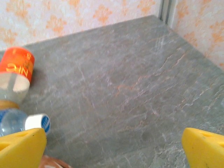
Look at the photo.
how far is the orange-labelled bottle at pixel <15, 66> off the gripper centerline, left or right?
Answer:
0.186 meters left
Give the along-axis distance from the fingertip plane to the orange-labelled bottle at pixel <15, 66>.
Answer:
0.176 meters
